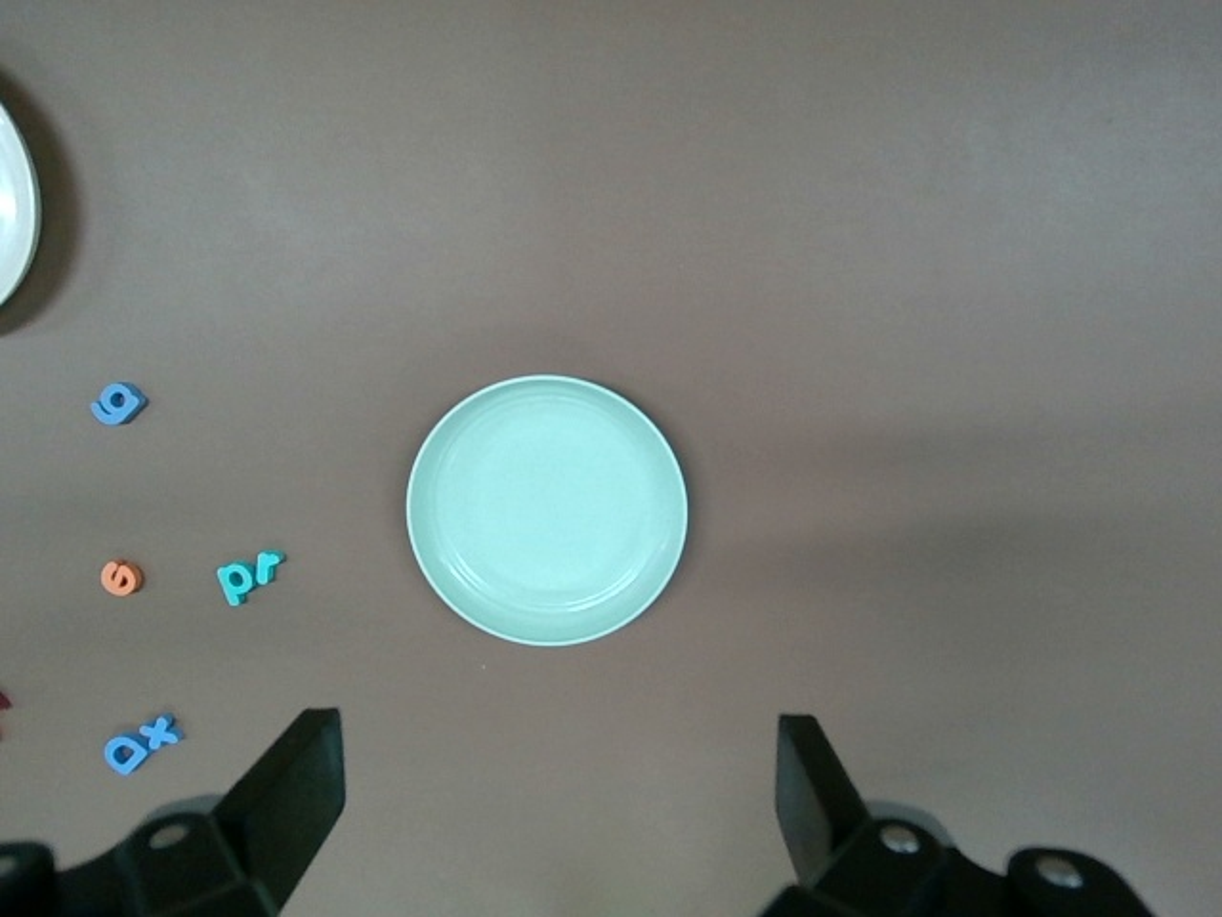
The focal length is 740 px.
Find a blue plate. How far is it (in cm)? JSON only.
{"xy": [545, 488], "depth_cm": 53.9}
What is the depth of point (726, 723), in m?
0.58
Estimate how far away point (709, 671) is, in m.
0.57
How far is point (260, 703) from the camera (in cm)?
58.3
